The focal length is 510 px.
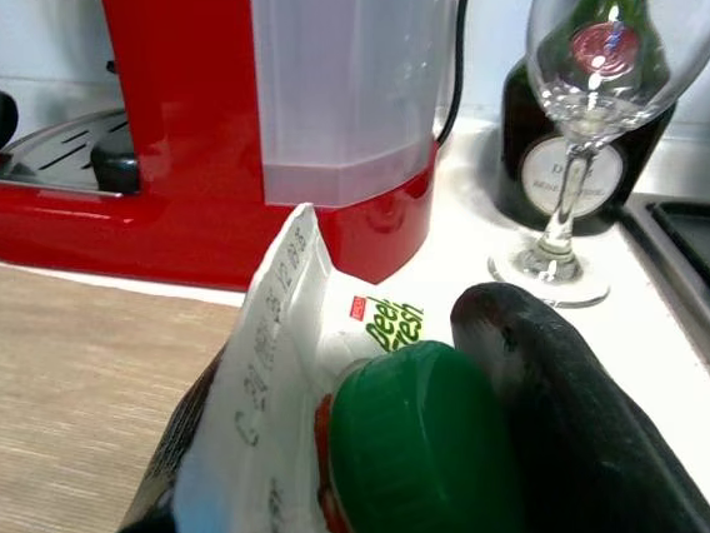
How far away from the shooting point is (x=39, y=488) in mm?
156

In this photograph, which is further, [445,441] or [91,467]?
[91,467]

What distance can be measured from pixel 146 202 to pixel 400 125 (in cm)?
12.4

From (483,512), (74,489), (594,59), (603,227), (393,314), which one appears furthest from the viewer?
(603,227)

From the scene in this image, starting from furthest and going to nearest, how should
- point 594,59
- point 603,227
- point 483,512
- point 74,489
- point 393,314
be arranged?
1. point 603,227
2. point 594,59
3. point 74,489
4. point 393,314
5. point 483,512

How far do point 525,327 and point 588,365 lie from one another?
0.034 ft

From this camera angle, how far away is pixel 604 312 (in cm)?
25.0

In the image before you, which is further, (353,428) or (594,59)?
(594,59)

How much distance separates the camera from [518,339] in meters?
0.072

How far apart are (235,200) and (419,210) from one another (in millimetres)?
103

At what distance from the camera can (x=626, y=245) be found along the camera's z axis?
301 mm

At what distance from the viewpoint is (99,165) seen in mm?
256

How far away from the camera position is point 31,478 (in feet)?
0.520

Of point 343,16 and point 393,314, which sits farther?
point 343,16

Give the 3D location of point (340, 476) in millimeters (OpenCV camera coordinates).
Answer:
(-2, 28, 68)

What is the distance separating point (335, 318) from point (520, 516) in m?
0.046

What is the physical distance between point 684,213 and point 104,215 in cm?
33.8

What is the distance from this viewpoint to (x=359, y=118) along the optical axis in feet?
0.678

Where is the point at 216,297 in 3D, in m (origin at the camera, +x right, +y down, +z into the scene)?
(-0.068, 0.015, 0.249)

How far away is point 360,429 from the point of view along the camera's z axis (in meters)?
0.067

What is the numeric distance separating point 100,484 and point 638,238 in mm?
302

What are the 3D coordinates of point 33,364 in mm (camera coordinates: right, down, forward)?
(-128, 39, 201)

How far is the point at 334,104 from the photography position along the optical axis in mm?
200
